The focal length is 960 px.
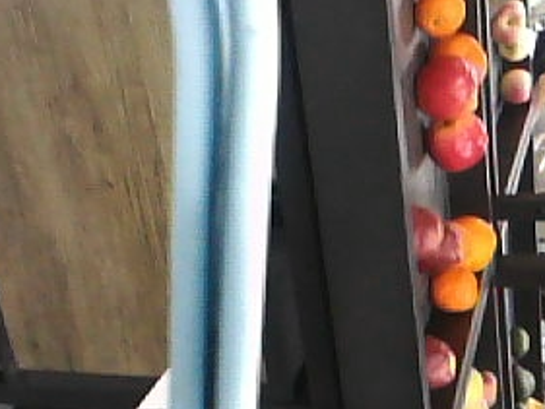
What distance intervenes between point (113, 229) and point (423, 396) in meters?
0.411

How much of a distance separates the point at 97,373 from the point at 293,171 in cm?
41.7

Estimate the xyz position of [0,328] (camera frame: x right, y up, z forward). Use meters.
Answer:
(-0.369, -0.169, 1.274)

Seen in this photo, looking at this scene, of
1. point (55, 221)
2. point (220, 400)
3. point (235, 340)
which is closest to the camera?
point (235, 340)

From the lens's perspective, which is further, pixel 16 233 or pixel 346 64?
pixel 16 233

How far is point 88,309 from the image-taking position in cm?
120.8

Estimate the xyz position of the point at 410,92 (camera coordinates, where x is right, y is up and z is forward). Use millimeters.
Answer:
(149, 122, 1059)

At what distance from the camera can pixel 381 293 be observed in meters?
1.040

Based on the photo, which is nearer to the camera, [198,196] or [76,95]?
[198,196]

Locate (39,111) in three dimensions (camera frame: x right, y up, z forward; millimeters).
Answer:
(-274, 110, 1111)

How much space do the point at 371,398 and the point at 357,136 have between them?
11.74 inches

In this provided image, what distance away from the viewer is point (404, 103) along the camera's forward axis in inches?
40.08

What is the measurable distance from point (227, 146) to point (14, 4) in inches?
41.56

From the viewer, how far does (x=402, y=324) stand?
3.428ft

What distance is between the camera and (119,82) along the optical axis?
1.063 m

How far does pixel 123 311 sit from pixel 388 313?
347 mm

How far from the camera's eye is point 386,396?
1.070 metres

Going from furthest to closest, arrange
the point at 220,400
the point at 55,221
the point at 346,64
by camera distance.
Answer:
1. the point at 55,221
2. the point at 346,64
3. the point at 220,400

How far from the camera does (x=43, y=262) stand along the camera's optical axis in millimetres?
1208

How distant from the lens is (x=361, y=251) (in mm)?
1031

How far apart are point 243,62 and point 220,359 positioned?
1.20 inches

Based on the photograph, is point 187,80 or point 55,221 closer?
point 187,80

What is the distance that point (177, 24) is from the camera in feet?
0.301
